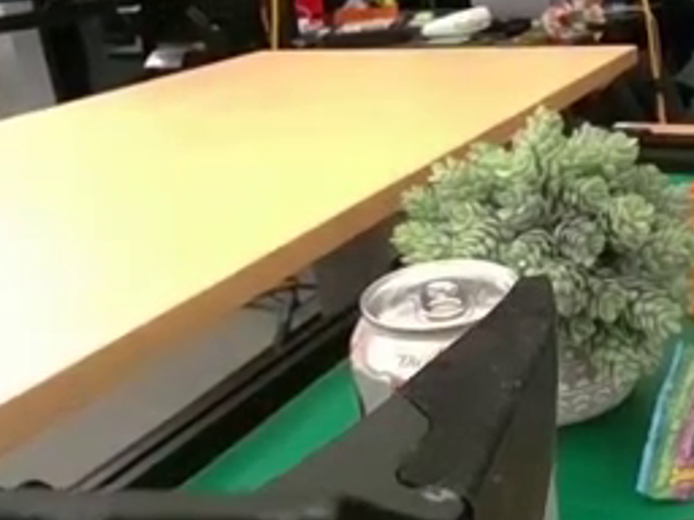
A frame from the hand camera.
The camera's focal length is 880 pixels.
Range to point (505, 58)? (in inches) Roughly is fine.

~50 inches.

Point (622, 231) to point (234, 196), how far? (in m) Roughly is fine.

~0.50 metres.

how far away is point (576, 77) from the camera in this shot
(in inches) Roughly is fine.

~42 inches.

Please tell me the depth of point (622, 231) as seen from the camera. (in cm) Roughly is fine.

~36 centimetres.

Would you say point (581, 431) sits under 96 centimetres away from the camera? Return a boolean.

True

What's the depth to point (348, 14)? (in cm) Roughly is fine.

~251 centimetres.

